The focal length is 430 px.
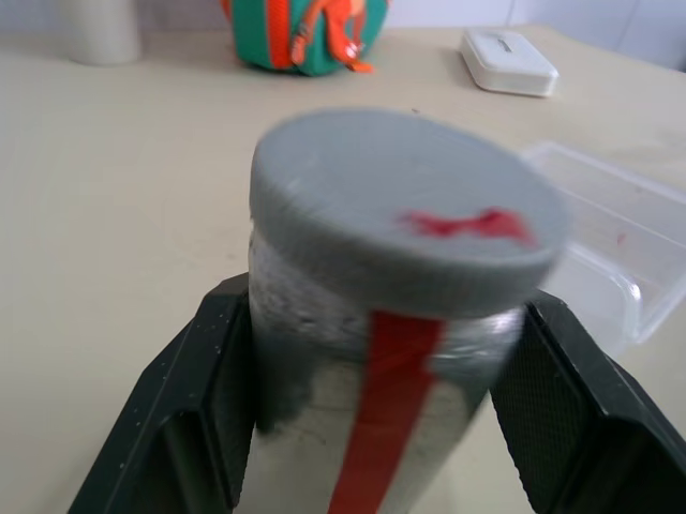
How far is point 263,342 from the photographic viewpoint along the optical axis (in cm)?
6.7

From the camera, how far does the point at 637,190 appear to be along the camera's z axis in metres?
0.296

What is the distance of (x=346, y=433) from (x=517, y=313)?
0.031m

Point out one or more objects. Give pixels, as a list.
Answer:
- grey lid (402, 209)

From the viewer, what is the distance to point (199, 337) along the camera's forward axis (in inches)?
2.59

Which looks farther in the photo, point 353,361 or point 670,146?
point 670,146

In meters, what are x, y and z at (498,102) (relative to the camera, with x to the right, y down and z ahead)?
(0.167, -0.166, 0.446)

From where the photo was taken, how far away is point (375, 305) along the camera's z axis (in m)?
0.054

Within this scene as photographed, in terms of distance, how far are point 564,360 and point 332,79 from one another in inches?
17.59

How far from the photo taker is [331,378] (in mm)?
61

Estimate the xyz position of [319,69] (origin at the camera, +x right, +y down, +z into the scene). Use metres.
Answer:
(-0.023, -0.199, 0.442)

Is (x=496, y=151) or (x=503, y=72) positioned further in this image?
(x=503, y=72)

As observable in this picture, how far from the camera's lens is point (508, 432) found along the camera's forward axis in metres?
0.077

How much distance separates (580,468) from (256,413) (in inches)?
2.09

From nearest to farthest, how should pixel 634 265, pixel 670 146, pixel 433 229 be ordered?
pixel 433 229 < pixel 634 265 < pixel 670 146

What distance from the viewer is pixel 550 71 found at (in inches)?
18.27

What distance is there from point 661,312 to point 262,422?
20.4 cm

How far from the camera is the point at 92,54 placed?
1.407 feet
